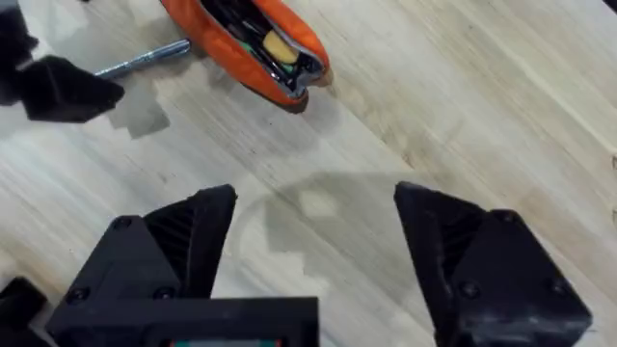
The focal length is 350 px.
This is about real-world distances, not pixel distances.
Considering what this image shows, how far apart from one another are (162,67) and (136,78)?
1.31 inches

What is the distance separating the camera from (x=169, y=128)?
16.61 inches

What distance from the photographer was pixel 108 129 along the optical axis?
420 mm

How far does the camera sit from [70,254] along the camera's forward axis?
41.9 cm

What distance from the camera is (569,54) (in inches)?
17.11

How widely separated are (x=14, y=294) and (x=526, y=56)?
65.9 centimetres

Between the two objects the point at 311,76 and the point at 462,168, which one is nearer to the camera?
the point at 311,76

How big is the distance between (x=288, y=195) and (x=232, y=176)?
2.78 inches

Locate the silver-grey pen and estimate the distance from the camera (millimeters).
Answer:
[145,59], 413 millimeters

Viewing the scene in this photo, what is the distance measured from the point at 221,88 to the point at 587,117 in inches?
17.77

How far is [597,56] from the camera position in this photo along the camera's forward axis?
0.436 meters

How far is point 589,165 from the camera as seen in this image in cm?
43.6

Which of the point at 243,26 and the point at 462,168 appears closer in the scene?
the point at 243,26

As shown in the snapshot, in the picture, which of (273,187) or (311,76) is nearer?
(311,76)

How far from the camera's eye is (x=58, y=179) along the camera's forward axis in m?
0.418

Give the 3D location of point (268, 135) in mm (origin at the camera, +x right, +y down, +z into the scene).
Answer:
(-53, -40, 425)

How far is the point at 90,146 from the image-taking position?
0.419 metres

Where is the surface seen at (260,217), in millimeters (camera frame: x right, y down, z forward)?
(-62, 59, 426)
